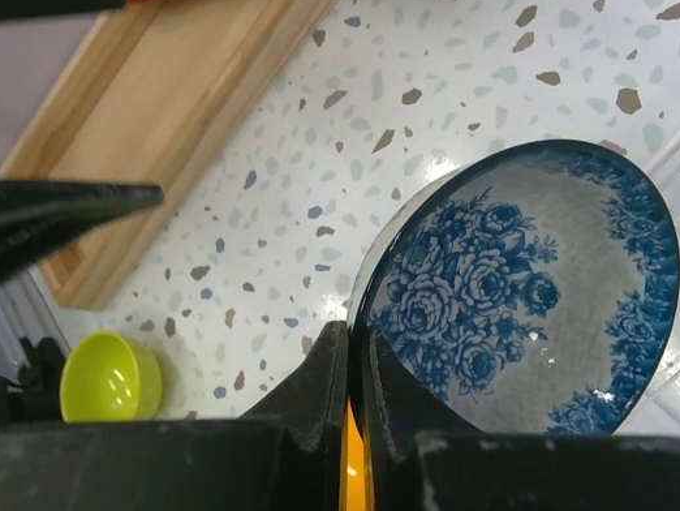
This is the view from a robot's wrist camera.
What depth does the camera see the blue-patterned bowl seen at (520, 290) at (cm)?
about 18 cm
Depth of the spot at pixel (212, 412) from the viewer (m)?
about 0.50 m
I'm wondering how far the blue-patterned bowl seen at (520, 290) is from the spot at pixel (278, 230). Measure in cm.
about 34 cm
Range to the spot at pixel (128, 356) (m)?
about 0.52 m
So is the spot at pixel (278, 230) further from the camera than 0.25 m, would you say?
yes
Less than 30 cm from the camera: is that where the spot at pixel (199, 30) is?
no
